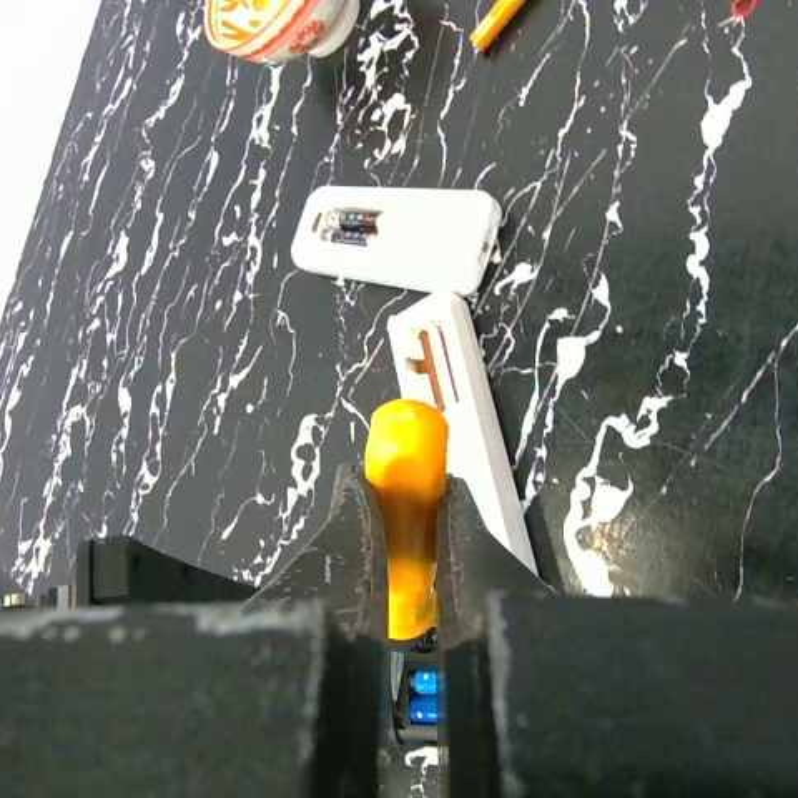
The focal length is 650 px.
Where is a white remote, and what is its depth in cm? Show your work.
Location: (418, 240)
Edges: (391, 285), (400, 189)
Apparent span = √((400 - 391)² + (285 - 189)²) = 96 px
Physical span ≈ 5.0 cm
Distance from the camera = focal length · physical span / apparent span = 650 · 5.0 / 96 = 33.9 cm
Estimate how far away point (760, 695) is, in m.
0.03
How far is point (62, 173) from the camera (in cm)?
68.1
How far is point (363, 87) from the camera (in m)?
0.40
